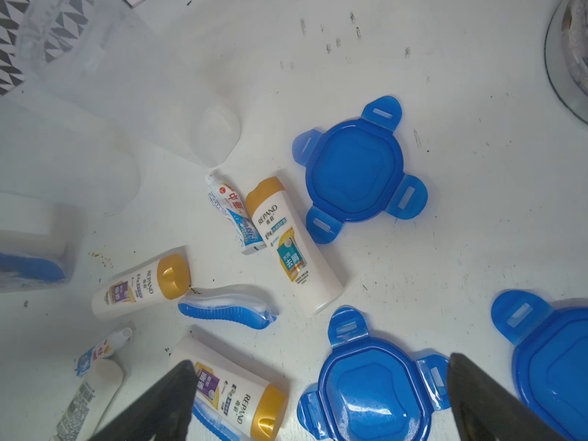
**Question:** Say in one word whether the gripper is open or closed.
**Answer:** Open

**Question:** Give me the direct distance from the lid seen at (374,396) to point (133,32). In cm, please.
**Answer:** 28.8 cm.

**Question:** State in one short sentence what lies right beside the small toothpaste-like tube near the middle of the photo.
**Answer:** A white bottle with an orange cap lies right next to it.

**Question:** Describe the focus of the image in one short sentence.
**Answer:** The objects on the table are mostly in focus, while the dark gripper fingers at the bottom are blurry.

